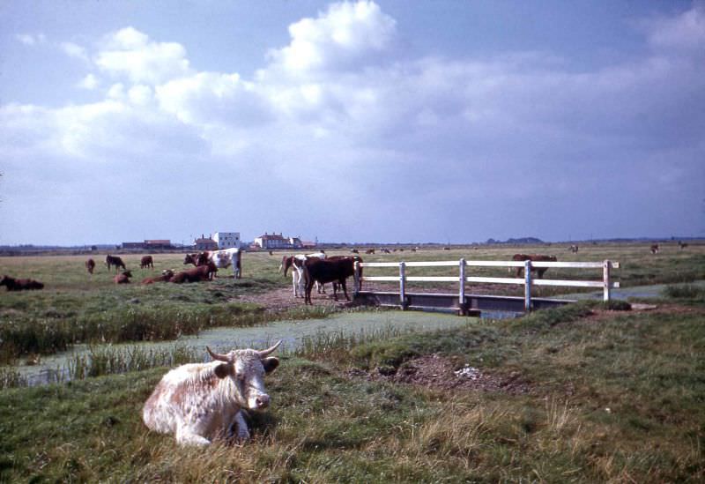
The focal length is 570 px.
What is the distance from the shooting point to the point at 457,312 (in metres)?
17.7

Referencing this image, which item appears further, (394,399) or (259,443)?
(394,399)

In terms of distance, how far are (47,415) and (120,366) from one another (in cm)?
317

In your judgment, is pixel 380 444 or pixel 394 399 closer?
pixel 380 444

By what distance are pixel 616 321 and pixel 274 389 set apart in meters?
7.54

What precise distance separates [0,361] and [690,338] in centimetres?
1244

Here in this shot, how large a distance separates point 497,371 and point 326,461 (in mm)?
4842

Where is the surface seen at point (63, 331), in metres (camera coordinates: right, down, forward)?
(-6.51, 2.03, 12.80)

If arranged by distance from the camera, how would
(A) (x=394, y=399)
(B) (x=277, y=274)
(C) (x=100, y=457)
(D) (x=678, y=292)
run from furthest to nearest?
(B) (x=277, y=274)
(D) (x=678, y=292)
(A) (x=394, y=399)
(C) (x=100, y=457)

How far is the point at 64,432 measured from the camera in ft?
19.6

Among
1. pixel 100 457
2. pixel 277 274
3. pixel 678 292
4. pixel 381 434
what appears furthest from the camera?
pixel 277 274

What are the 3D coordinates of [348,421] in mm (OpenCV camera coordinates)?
(-46, 2067, 6531)

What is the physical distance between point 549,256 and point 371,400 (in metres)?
30.8

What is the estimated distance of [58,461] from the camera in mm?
5285

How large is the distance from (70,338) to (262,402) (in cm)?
922

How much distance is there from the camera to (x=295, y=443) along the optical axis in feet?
19.0

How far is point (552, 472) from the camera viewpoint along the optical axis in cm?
549

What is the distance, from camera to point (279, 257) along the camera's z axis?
6812 centimetres

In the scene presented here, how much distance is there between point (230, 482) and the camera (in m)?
4.73

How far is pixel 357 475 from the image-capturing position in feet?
16.7

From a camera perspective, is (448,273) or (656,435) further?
(448,273)

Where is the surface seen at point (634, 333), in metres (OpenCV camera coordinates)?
(5.25, 1.70, 10.56)

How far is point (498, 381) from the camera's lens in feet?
29.6
